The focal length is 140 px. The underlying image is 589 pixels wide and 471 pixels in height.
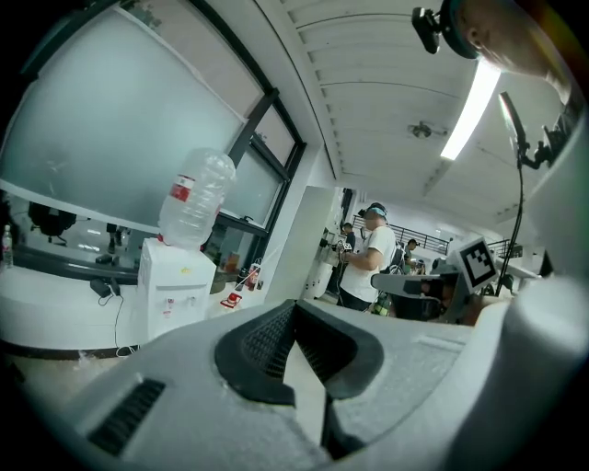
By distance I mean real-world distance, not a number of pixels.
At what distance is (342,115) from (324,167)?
0.892 m

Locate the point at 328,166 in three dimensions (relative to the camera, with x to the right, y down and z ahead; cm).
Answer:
(60.3, -122.4, 239.4)

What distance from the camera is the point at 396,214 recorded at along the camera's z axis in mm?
6291

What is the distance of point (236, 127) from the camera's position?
1.073m

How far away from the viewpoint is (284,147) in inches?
71.62

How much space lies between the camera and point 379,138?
1.653m

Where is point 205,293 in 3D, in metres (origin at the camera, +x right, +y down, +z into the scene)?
(-0.453, 0.313, 0.598)

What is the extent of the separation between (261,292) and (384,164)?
288.0cm

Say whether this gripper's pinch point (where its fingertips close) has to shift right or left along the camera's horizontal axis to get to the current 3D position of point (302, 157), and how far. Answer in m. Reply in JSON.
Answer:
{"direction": "right", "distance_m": 0.098}

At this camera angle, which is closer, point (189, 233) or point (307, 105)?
point (189, 233)

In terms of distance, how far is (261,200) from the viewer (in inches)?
66.42

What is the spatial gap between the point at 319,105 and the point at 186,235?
2.032 metres

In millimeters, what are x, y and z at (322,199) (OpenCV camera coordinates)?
(338, -412, 1690)

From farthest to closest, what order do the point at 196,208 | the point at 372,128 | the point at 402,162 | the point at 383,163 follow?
1. the point at 383,163
2. the point at 402,162
3. the point at 372,128
4. the point at 196,208

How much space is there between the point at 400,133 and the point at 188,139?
7.903 feet

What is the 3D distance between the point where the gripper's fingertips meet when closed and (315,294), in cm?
233.1

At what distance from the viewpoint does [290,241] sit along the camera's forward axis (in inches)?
68.44

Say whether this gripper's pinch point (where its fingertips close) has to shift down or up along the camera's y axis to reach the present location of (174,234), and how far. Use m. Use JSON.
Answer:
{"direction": "up", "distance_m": 0.045}

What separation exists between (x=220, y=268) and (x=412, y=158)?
10.544 ft

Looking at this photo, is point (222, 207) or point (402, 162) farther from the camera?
point (402, 162)

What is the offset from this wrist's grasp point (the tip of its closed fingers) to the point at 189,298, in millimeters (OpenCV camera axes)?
(-520, 267, 428)

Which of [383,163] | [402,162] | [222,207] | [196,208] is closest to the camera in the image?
[196,208]

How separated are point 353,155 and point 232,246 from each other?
253.0cm

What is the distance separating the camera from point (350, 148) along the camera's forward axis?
7.018ft

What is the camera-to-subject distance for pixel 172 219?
0.464 metres

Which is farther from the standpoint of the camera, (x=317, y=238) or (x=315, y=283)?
(x=315, y=283)

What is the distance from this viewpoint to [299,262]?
162.9 cm
